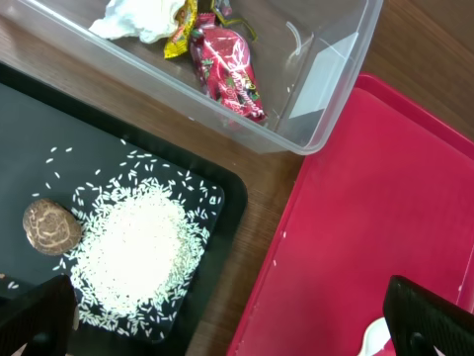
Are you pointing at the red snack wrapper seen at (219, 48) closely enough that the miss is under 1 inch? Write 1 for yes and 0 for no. 0
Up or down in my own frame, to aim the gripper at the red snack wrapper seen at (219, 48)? up
